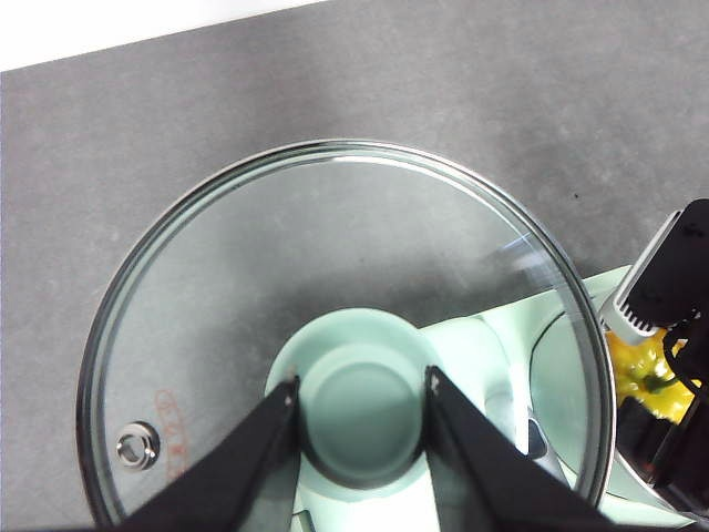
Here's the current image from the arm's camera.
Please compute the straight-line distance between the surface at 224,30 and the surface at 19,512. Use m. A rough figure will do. 0.48
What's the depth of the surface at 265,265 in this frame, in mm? 164
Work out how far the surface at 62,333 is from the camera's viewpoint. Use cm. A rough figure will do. 43
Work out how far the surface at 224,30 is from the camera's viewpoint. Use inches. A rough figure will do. 21
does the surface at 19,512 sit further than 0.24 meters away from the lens yep
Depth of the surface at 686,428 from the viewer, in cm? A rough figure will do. 25
